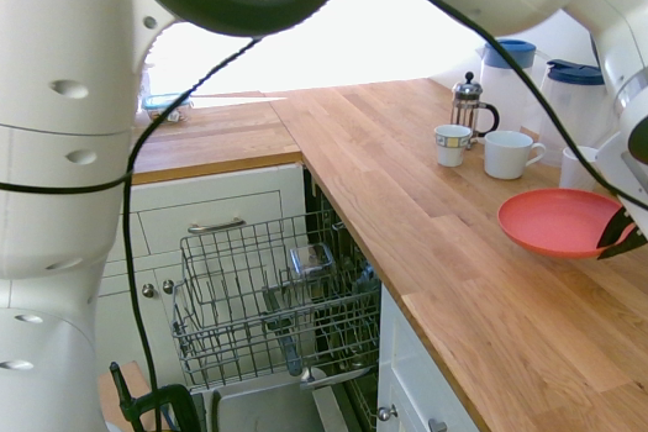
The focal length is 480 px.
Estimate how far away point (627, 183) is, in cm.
57.8
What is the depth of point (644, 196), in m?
0.558
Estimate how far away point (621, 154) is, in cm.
57.8
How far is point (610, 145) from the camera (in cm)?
59.1
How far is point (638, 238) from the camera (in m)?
0.588
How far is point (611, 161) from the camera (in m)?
0.594
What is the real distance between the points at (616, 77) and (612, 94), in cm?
1.5
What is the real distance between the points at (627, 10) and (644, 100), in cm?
9.6
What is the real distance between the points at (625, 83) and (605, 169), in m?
0.204
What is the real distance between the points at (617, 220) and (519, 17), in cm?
40.3
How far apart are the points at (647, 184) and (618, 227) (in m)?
0.077
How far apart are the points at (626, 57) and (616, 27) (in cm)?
3.6
